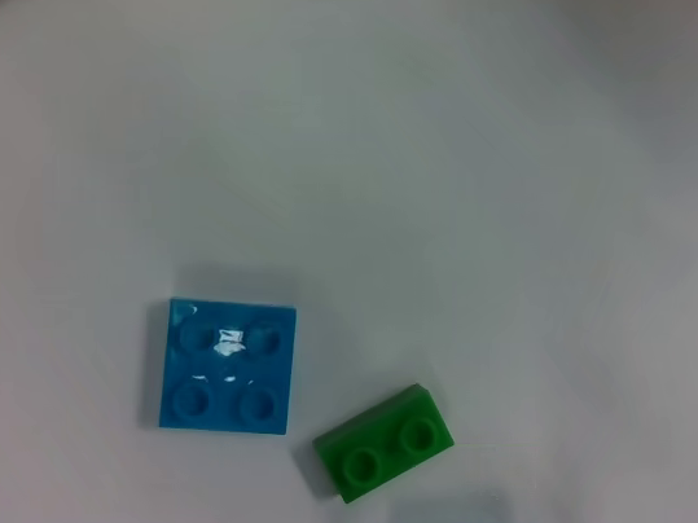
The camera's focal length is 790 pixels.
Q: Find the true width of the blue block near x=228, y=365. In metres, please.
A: 0.031
